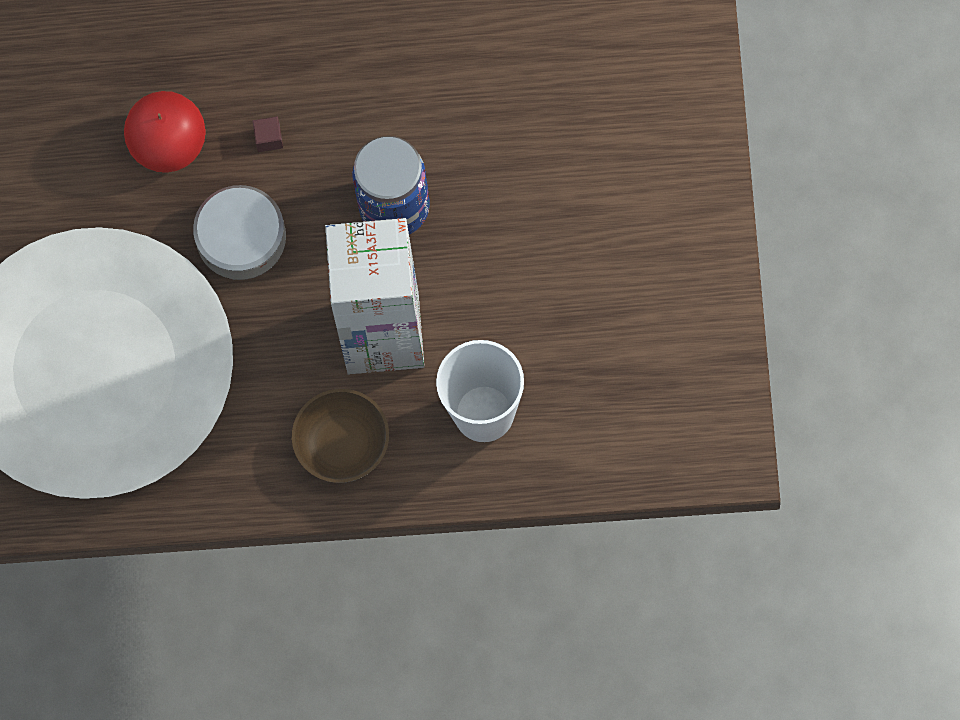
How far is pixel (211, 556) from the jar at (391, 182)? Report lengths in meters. 1.04 meters or so.
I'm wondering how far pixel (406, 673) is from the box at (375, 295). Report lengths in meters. Estimated: 1.11 meters.
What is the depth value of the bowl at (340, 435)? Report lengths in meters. It's about 3.52 meters away.
